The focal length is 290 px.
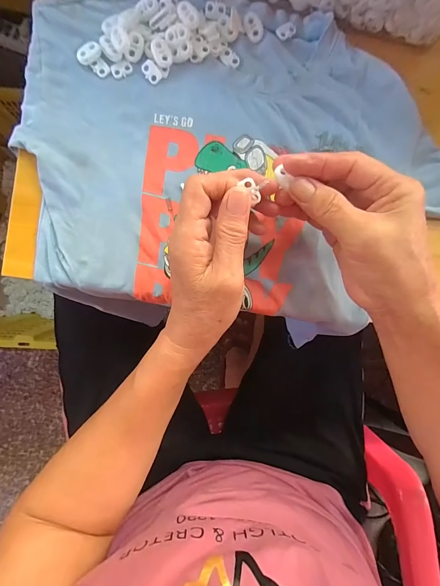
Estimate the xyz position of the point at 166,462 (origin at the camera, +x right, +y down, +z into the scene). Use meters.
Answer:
(-0.076, 0.244, 0.422)

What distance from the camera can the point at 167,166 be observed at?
0.888 ft

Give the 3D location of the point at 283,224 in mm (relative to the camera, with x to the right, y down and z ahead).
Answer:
(59, -64, 275)

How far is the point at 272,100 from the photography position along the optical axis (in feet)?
0.901

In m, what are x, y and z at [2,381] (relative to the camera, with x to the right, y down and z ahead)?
(-0.565, 0.230, 0.765)

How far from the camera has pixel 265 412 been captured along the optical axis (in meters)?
0.433

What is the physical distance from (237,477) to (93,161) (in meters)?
0.369

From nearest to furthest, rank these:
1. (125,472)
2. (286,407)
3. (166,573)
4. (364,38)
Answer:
(166,573) → (125,472) → (364,38) → (286,407)

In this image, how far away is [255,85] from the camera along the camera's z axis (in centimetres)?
27.4

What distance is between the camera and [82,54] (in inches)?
10.24

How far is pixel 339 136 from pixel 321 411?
336mm

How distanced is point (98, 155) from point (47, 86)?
72 millimetres

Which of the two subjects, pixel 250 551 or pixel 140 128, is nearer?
pixel 250 551

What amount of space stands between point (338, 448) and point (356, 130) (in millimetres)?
379

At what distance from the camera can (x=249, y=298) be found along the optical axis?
27.6 cm

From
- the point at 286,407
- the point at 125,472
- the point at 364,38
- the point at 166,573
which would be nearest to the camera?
the point at 166,573

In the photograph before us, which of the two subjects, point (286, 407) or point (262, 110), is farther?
point (286, 407)

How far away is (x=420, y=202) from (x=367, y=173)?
0.128 feet

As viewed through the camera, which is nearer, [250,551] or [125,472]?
[250,551]

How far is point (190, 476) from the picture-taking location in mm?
355

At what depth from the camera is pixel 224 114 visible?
0.892 feet

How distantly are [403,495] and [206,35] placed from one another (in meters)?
0.528

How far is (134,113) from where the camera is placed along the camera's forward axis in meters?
0.271
